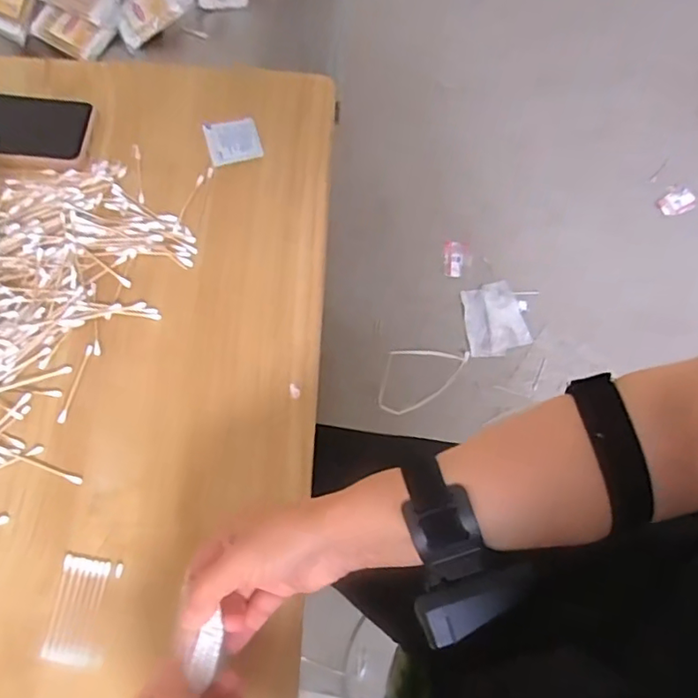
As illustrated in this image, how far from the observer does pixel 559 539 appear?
29.6cm

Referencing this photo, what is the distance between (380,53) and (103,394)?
3.667 feet

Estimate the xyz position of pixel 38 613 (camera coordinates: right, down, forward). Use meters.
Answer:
(-0.224, 0.191, 0.367)

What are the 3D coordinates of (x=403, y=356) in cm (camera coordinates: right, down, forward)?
(10.0, 2.9, 109.1)

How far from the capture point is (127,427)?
444 mm

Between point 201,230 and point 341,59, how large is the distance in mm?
893

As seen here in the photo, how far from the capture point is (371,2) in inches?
52.91

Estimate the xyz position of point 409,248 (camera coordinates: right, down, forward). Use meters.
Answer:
(0.121, -0.186, 1.238)

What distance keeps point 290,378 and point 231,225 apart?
16.8 centimetres

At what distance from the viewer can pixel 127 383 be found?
1.523 ft

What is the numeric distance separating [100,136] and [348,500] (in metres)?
0.471

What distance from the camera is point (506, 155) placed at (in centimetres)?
138.6

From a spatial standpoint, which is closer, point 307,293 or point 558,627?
point 558,627

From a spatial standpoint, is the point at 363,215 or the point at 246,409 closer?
the point at 246,409

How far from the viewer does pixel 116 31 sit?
2.413ft

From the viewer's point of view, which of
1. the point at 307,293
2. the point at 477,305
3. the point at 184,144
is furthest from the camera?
the point at 477,305

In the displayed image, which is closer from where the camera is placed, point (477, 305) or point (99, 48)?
point (99, 48)

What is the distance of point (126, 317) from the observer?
49.4 cm

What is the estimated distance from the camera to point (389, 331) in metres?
1.113

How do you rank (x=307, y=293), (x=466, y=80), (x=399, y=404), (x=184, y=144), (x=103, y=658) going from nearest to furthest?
(x=103, y=658) → (x=307, y=293) → (x=184, y=144) → (x=399, y=404) → (x=466, y=80)

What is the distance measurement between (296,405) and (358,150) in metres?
0.986

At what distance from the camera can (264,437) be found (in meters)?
0.443

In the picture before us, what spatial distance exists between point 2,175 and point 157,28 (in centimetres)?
29.6
